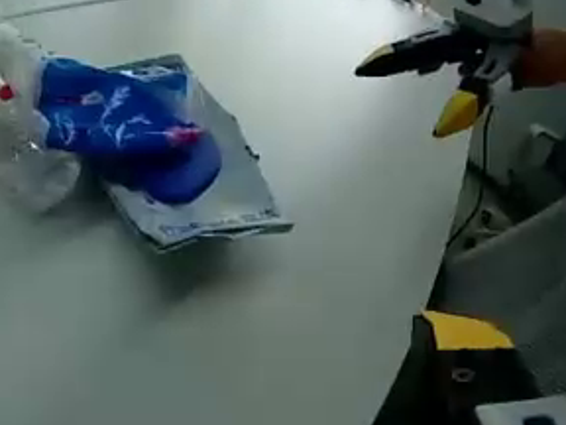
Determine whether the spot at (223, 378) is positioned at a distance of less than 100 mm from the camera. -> no
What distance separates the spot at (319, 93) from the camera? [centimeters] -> 55.2 cm
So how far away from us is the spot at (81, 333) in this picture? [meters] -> 0.216 m
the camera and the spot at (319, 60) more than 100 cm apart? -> no
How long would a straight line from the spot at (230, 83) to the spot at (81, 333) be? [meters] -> 0.351 m
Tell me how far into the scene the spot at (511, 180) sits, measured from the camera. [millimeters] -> 2051 mm
